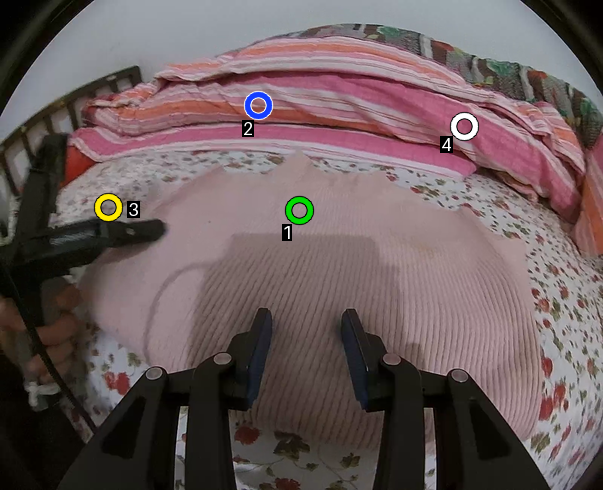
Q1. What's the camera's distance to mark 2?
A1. Roughly 38.4 centimeters

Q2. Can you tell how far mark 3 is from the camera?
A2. Roughly 26.5 centimeters

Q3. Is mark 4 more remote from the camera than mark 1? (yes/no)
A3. Yes

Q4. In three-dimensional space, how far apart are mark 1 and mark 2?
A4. Roughly 32.4 centimeters

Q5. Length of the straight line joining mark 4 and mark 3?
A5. Roughly 60.5 centimeters

